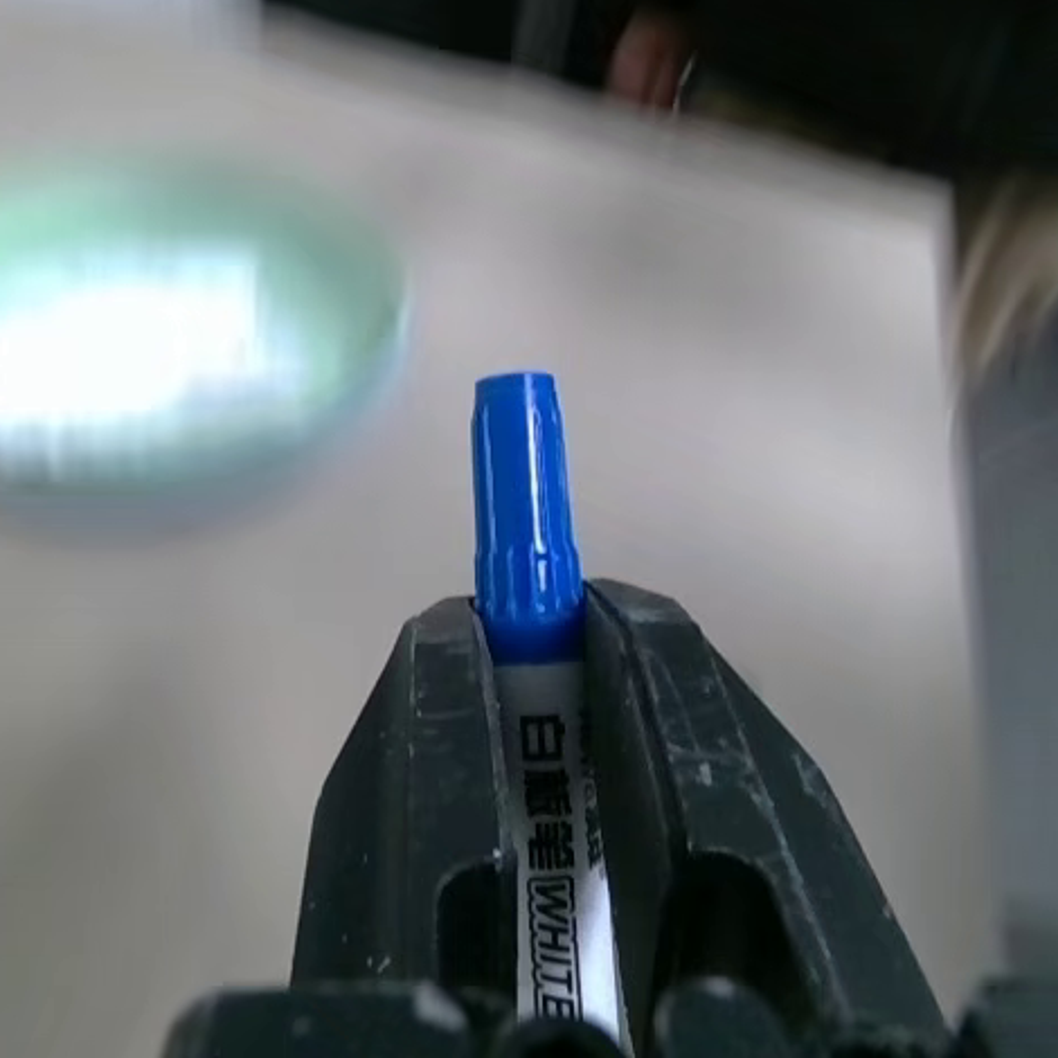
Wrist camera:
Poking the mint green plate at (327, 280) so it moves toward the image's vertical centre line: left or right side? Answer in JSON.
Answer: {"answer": "left"}
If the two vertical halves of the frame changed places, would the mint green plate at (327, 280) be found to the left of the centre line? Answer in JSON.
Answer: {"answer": "no"}
